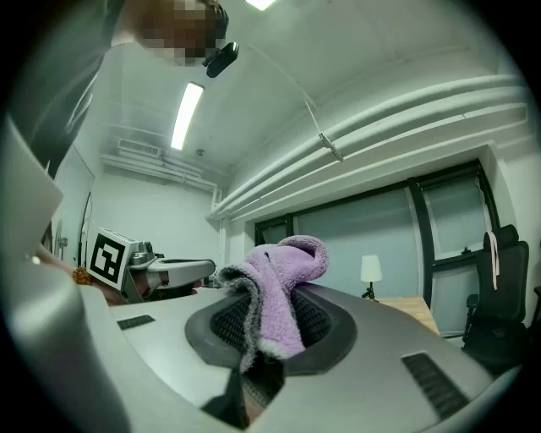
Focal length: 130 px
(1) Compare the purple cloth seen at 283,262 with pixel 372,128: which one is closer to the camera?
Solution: The purple cloth seen at 283,262
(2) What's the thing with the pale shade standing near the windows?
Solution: A small lamp
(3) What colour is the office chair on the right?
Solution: The office chair is black.
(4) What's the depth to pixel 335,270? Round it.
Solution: Approx. 5 feet
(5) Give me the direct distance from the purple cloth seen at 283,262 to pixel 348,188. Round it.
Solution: Approx. 4 feet
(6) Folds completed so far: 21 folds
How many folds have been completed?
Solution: 21 folds
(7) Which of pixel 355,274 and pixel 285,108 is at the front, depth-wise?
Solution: Pixel 355,274
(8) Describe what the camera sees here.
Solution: A fisheye view of an indoor room with a fuzzy cloth draped on a dark rounded part of a grey surface, a lamp and an office chair by the windows, and a person partly visible at the top left.
